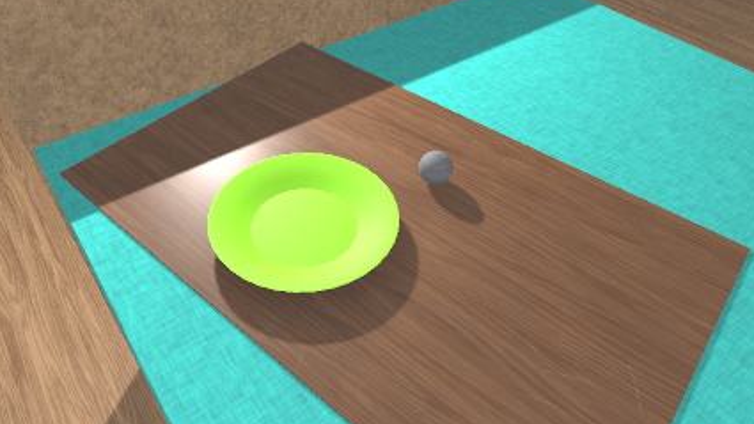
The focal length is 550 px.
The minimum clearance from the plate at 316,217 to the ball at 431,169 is 4.9 centimetres.
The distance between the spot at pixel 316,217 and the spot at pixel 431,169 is 14.3 centimetres.
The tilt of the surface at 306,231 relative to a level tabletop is 0 deg.
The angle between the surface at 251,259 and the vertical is 67 deg.
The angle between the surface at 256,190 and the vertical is 67 deg.
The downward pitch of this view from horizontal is 46 deg.
